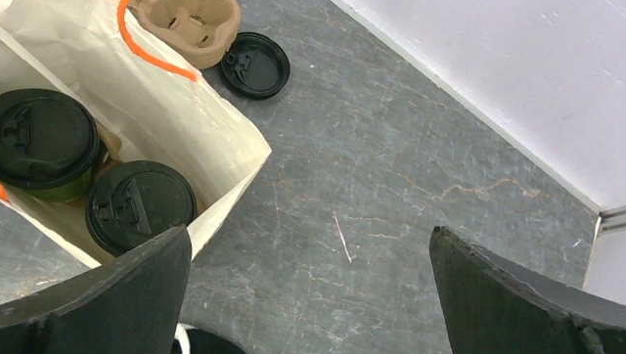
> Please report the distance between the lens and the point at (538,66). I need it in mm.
about 602 mm
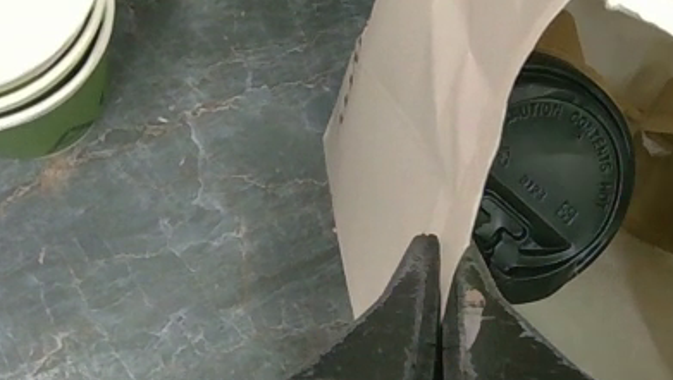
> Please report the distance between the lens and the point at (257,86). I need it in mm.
about 376 mm
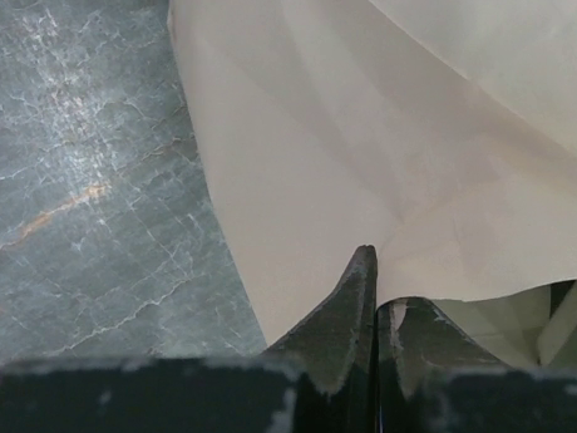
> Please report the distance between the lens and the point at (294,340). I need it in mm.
about 86 mm
